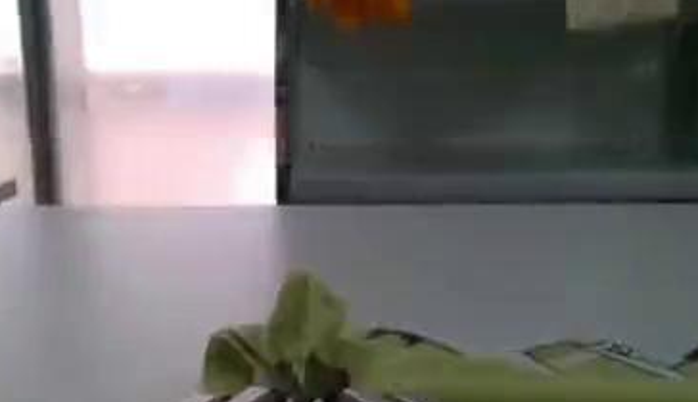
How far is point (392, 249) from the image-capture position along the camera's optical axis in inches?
19.37

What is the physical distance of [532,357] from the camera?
11.85 inches

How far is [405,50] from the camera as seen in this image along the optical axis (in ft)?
4.995

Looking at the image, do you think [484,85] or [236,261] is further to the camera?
[484,85]

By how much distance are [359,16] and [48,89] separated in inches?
40.51

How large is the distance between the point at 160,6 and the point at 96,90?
29.4cm

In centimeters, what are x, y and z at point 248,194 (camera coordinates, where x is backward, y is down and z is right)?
(-177.7, -1.9, -28.9)

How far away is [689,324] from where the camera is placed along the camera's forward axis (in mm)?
359

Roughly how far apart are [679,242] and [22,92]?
171.1 centimetres

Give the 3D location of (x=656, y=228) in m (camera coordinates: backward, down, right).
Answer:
(-0.580, 0.025, 0.260)

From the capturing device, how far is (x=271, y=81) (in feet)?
5.618

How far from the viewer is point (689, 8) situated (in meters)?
1.521

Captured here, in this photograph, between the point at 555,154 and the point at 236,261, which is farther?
the point at 555,154

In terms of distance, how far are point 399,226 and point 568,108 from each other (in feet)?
3.793

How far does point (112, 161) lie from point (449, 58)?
3.142 ft

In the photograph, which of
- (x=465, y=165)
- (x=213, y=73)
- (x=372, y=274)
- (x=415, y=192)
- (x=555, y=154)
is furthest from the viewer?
(x=213, y=73)

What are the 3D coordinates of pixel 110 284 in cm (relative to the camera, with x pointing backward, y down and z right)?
(-39.1, 5.4, -15.4)

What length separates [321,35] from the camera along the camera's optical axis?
1.498m

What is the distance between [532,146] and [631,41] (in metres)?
0.329

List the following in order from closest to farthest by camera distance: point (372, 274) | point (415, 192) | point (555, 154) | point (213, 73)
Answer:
1. point (372, 274)
2. point (415, 192)
3. point (555, 154)
4. point (213, 73)

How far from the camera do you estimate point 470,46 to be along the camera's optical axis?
153.7 centimetres

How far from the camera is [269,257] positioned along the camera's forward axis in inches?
18.32

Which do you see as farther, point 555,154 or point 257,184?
point 257,184
